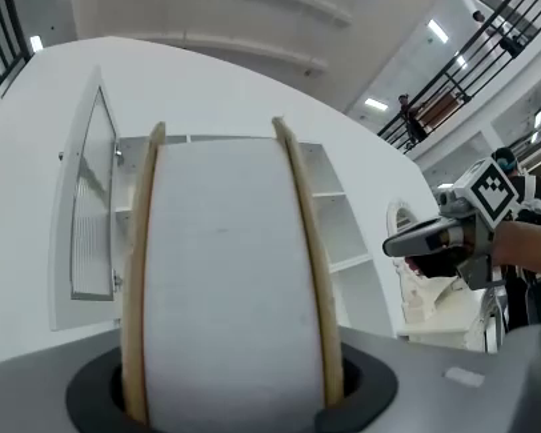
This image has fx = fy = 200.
(1) Say which is nearer to the lens: the spot at (216, 107) or the spot at (320, 89).
Solution: The spot at (216, 107).
(2) If I'm looking through this camera, how far away is the spot at (371, 231)?
Solution: 4.2 feet.
(3) How far does the camera sit from the spot at (268, 61)?
Solution: 11.7 feet.
(4) Check if the spot at (157, 257) is closer to camera than the spot at (253, 63). True or false?
Solution: True.
